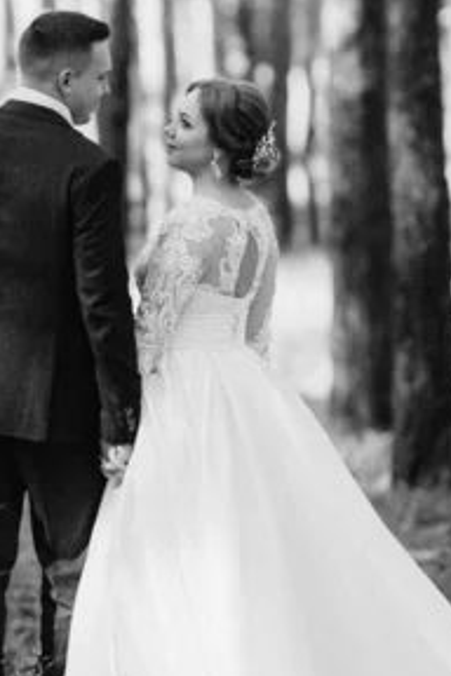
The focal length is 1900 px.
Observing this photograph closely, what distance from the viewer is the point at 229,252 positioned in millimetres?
5851

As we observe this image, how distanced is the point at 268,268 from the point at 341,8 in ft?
18.5

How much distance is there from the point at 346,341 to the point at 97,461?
5939 millimetres

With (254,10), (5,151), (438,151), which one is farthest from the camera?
(254,10)

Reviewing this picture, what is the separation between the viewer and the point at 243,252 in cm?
589

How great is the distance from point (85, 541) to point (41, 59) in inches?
58.0

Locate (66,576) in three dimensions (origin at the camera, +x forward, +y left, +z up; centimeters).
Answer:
(587, 49, -73)

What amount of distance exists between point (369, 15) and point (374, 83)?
416 millimetres

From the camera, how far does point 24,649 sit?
7696mm

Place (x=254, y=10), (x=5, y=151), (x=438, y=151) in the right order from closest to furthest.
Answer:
(x=5, y=151), (x=438, y=151), (x=254, y=10)

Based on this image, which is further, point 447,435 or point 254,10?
point 254,10

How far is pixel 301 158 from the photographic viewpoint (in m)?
36.8

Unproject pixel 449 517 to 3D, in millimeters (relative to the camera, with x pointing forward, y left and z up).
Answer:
(9808, -1155, -924)

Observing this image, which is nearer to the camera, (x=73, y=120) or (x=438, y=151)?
(x=73, y=120)

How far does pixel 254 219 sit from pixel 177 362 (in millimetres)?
510

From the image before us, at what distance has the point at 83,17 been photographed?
5708 mm

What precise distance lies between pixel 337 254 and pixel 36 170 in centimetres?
616

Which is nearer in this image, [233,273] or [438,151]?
[233,273]

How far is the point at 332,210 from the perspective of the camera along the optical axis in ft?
38.3

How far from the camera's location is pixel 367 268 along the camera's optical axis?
11.6 m

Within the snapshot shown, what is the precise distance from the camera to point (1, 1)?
87.5 ft

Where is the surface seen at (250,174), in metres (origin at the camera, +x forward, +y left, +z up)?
(5.91, -0.08, 0.51)

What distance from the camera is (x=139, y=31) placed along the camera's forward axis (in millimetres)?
29862
